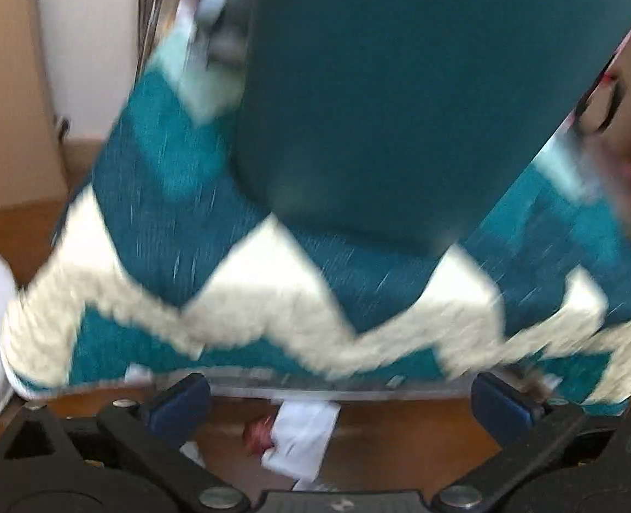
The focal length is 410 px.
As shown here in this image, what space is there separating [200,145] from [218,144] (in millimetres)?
16

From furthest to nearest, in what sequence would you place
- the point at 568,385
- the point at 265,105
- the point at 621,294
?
the point at 568,385 → the point at 621,294 → the point at 265,105

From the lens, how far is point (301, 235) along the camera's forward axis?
29.7 centimetres

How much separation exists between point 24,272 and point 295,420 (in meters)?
0.567

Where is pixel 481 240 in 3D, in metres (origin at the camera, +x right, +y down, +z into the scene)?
(0.145, -0.015, 0.339)

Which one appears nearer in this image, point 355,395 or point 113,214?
point 113,214

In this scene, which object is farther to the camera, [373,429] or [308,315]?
[373,429]

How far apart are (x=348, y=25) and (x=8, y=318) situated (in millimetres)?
334

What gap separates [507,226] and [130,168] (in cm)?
34.1

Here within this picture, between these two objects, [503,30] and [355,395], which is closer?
[503,30]

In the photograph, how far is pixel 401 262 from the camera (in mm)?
303

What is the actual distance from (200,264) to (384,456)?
482mm

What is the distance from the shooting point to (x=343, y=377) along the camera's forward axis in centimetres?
39.5

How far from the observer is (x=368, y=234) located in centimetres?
29.8

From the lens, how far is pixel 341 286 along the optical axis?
11.28 inches

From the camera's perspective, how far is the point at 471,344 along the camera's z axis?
0.353m

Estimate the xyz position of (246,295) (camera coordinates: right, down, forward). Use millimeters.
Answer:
(-47, 26, 278)

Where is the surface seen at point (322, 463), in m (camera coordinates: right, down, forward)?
(0.007, 0.313, 0.565)

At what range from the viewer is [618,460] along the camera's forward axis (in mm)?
55

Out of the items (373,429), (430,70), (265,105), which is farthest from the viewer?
(373,429)

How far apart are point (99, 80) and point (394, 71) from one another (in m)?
0.679

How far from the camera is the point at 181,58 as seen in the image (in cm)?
41.1

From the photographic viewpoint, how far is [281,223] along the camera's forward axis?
0.299m
